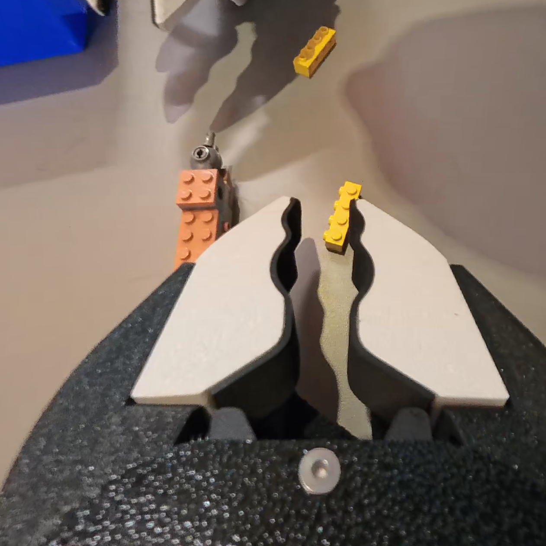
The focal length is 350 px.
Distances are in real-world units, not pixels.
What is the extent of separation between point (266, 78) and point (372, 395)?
0.190 m

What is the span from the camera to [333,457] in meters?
0.053

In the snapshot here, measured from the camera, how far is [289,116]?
0.188 m

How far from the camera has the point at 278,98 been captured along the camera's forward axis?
19.2cm

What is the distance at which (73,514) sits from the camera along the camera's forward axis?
53 mm

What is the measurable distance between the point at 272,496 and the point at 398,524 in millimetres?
16

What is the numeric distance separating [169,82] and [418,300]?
200 millimetres

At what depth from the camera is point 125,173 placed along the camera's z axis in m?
0.195

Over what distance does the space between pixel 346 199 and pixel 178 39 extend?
159 mm

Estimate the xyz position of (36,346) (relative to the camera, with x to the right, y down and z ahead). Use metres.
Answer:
(-0.101, 0.030, 0.177)

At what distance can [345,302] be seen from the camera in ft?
0.511

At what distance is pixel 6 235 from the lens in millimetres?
196

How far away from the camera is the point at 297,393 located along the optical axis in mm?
150

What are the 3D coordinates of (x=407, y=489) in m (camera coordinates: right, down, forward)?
(0.019, 0.029, 0.049)

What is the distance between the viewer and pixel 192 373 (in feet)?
0.234

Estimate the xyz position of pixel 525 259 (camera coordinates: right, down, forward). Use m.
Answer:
(0.117, -0.007, 0.144)
